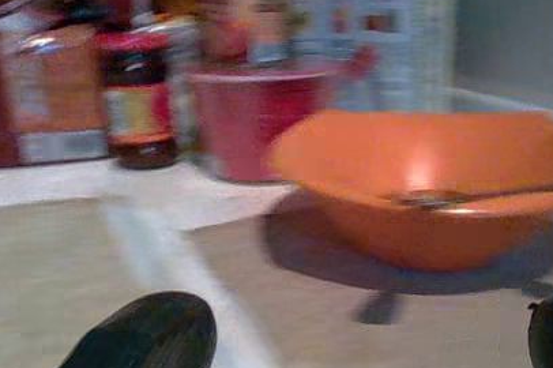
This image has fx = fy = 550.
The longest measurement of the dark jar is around 11.2 centimetres.
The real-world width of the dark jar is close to 5.3 centimetres.
